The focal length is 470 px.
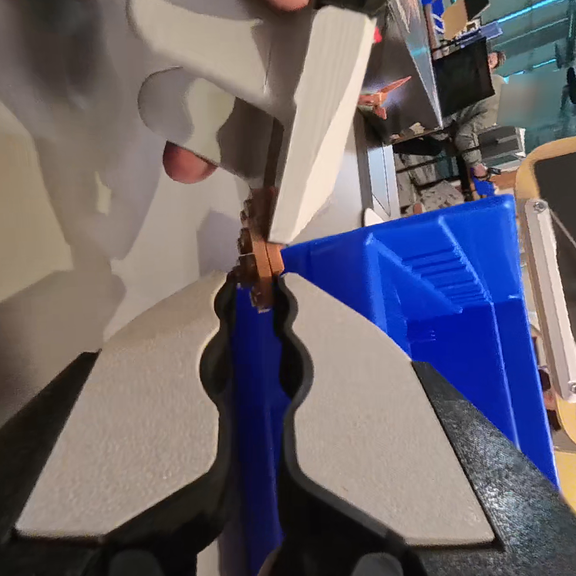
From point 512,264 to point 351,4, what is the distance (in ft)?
0.707

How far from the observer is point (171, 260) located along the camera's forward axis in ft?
0.654

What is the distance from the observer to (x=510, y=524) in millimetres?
67

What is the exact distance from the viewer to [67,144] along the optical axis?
6.30 inches

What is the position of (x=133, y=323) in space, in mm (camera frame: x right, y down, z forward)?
(-34, 8, 101)

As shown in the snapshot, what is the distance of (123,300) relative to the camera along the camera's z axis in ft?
0.558

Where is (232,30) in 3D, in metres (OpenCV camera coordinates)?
(-0.014, -0.063, 0.118)

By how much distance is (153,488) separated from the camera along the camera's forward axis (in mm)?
67

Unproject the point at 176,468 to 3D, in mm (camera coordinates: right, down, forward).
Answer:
(-17, 28, 70)

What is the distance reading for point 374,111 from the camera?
1.830 ft

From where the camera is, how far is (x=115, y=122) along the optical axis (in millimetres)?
184

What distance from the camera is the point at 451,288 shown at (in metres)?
0.322

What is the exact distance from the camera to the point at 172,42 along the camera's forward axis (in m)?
0.115
